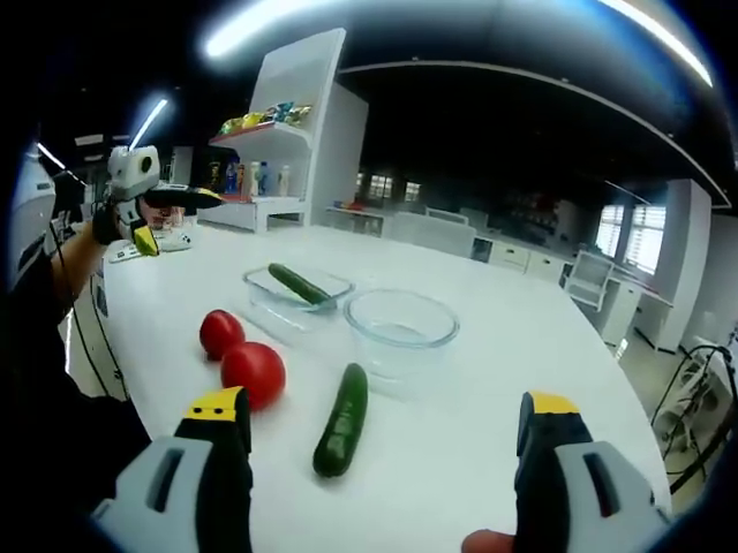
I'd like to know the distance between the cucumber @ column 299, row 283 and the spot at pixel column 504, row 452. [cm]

Roughly 42.3 cm in a straight line.

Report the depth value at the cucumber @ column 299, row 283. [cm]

Around 43.9 cm.

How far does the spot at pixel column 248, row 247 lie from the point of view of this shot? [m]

It's roughly 0.800 m from the lens.

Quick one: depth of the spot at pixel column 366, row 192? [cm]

Maybe 393.9 cm.

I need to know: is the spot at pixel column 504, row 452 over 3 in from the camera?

yes

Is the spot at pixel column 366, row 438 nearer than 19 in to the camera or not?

yes

